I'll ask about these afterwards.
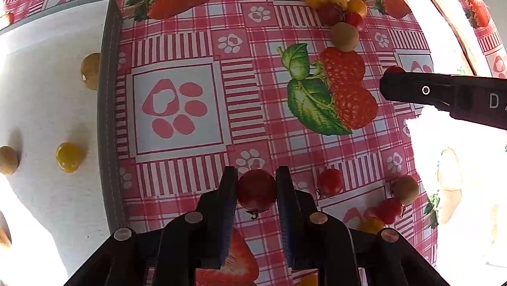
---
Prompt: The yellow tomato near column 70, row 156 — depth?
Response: approx. 11.9 cm

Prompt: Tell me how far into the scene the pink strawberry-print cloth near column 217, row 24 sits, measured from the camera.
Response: approx. 18.1 cm

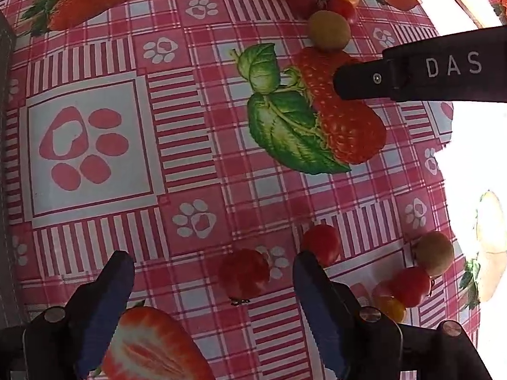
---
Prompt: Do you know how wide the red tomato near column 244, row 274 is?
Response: approx. 2.3 cm

